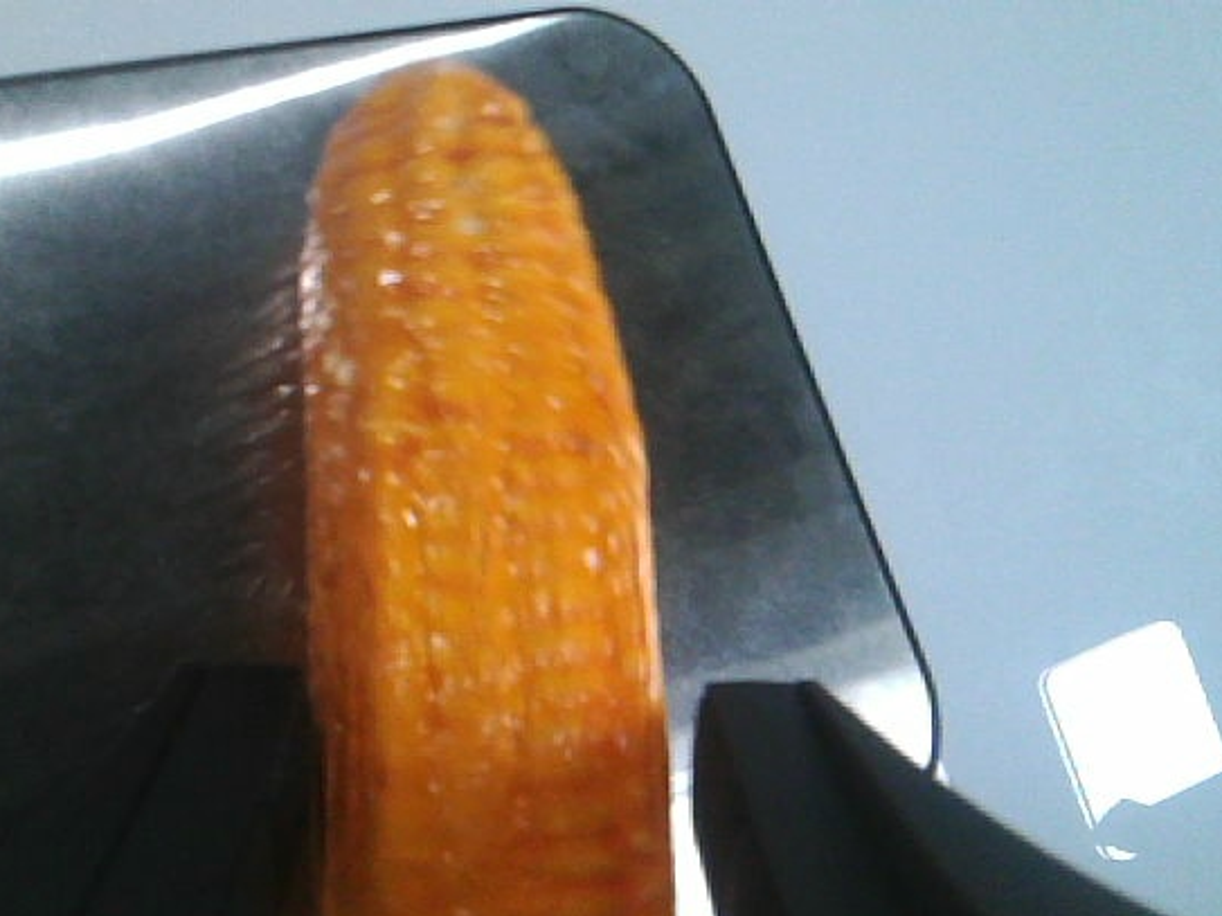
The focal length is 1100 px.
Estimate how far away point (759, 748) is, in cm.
10.1
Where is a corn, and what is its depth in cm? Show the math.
Position in the image: (484, 662)
Endpoints: (309, 580), (651, 569)
Size in pixels = √((651 - 309)² + (580 - 569)²) = 342 px
Physical size ≈ 3.7 cm
Depth = focal length · physical size / size in pixels = 1100 · 3.7 / 342 = 11.9 cm
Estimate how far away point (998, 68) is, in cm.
27.3
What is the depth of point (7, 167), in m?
0.14
